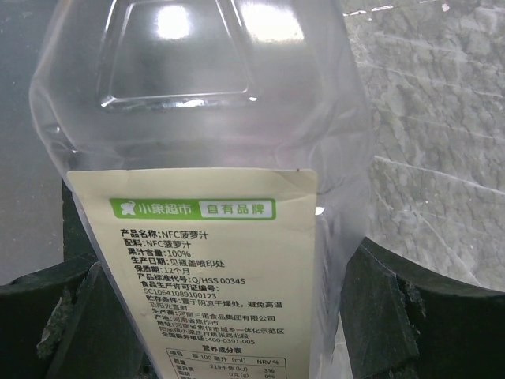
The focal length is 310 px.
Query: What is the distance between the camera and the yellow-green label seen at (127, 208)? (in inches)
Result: 2.6
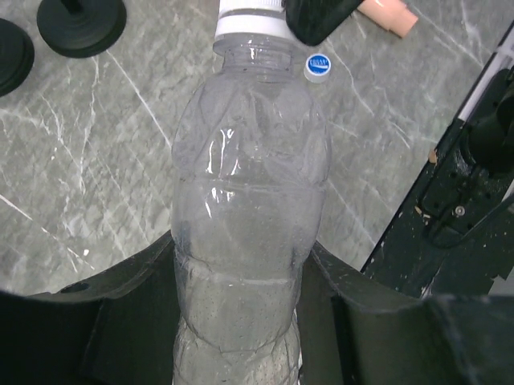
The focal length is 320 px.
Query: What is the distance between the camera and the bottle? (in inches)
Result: 3.4
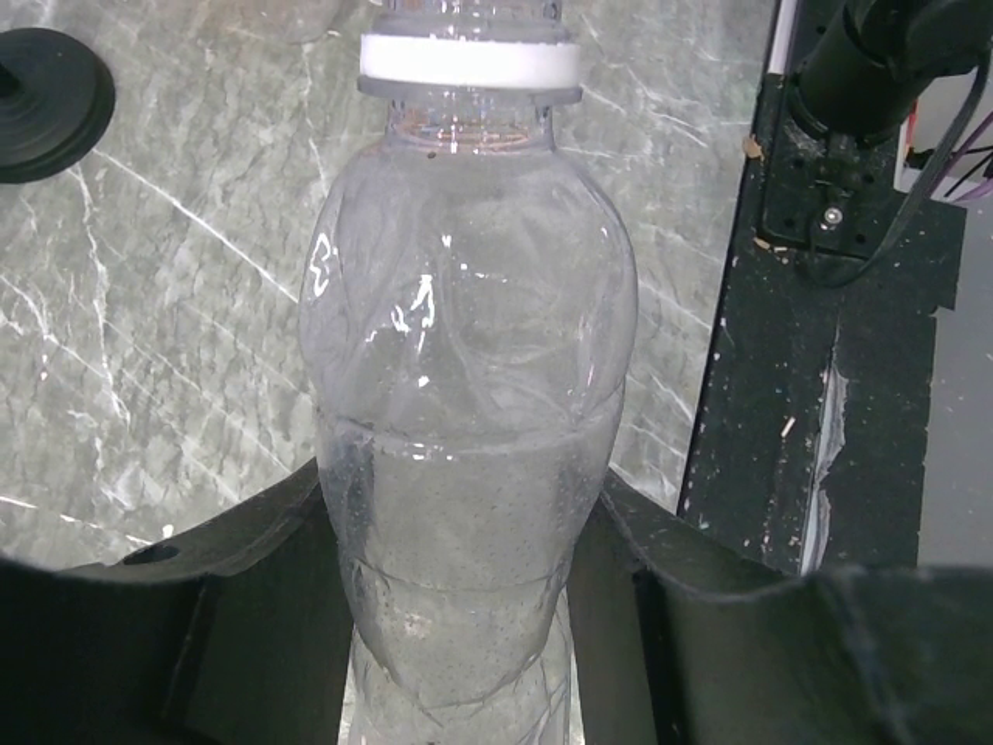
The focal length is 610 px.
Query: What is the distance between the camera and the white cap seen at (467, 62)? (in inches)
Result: 3.0
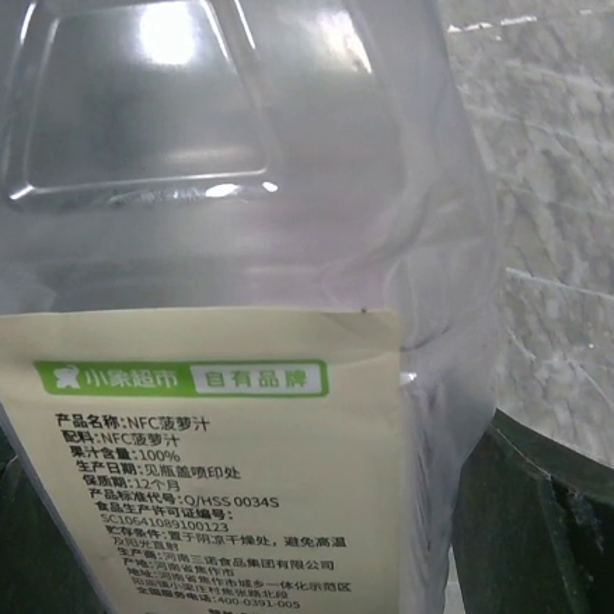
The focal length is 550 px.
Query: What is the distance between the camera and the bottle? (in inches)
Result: 12.6
